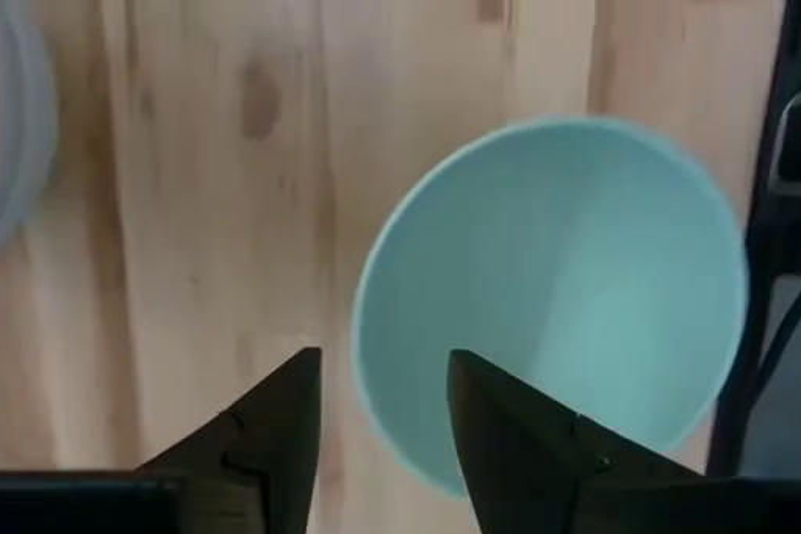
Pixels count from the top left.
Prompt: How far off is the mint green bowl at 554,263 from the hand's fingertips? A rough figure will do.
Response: 170 millimetres

